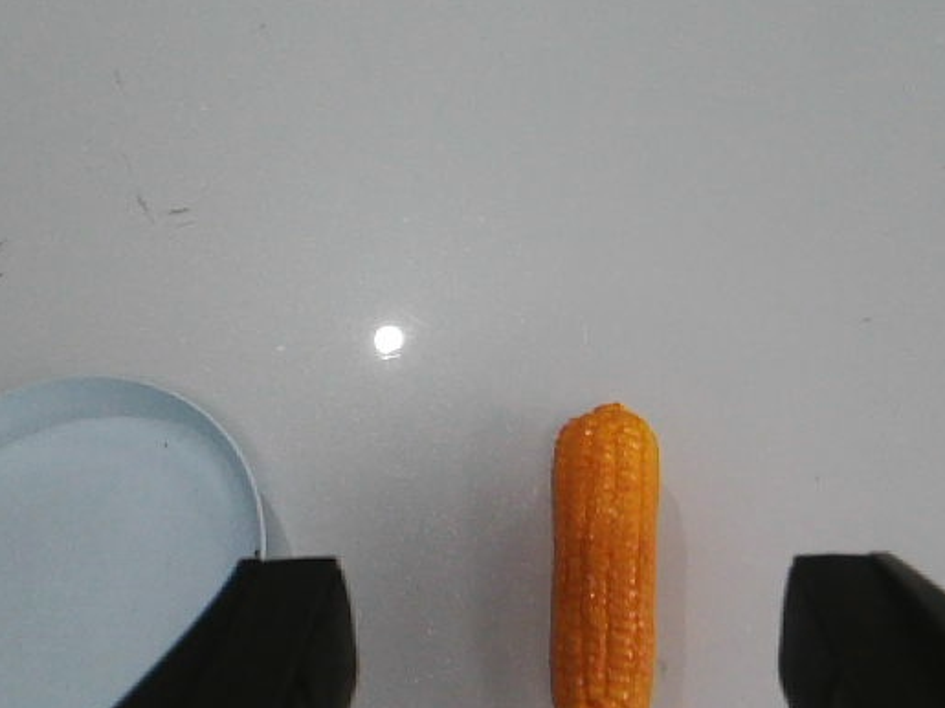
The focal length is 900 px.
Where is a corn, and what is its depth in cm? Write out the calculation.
Position in the image: (604, 582)
Endpoints: (553, 589), (656, 591)
Size in the image = sqrt((656 - 553)^2 + (591 - 589)^2) = 103 px
Physical size ≈ 3.8 cm
Depth = focal length * physical size / size in the image = 900 * 3.8 / 103 = 33.2 cm
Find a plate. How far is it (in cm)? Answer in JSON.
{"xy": [74, 551], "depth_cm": 39.2}
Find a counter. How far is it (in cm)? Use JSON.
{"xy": [698, 202], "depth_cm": 45.8}
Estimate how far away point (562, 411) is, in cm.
41.1
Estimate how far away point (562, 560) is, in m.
0.34
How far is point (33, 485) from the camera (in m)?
0.41
